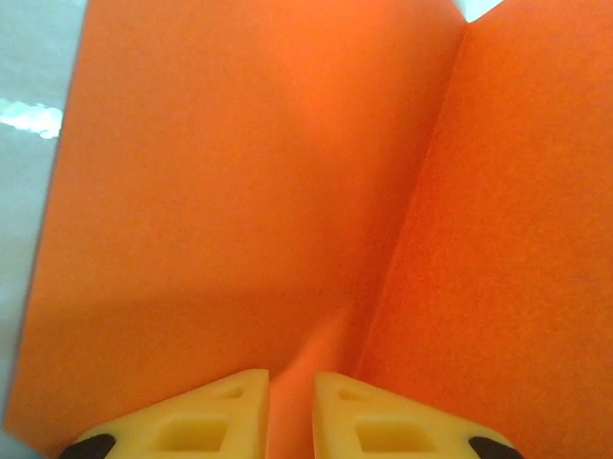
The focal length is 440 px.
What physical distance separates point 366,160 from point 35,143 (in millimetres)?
67

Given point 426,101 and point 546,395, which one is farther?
point 426,101

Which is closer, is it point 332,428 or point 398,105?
point 332,428

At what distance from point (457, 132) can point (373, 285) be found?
0.139 feet

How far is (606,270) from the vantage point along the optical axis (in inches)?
2.58

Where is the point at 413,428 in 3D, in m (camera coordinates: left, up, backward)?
(-0.017, -0.032, -0.070)

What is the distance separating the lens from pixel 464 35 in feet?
0.372

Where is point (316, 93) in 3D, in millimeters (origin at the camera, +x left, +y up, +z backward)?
(-2, 25, -81)

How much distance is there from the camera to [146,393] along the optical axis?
0.068 metres

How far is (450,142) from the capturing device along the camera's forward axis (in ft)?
0.359

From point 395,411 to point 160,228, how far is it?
0.155 feet

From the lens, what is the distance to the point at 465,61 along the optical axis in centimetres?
11.0

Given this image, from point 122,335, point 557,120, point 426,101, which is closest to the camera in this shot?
point 122,335

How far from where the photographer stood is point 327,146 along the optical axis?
8.6 centimetres

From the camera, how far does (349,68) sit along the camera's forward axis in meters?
0.086

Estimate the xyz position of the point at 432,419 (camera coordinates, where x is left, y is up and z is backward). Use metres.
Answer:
(-0.020, -0.030, -0.069)

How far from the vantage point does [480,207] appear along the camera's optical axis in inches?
3.70

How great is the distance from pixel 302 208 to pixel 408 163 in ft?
0.131

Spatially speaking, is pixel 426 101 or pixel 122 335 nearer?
pixel 122 335

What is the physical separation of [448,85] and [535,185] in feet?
0.143

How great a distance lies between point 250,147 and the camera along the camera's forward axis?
0.072 meters

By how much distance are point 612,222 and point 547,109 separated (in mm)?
28

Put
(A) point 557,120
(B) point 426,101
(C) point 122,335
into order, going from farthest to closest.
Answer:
(B) point 426,101 → (A) point 557,120 → (C) point 122,335
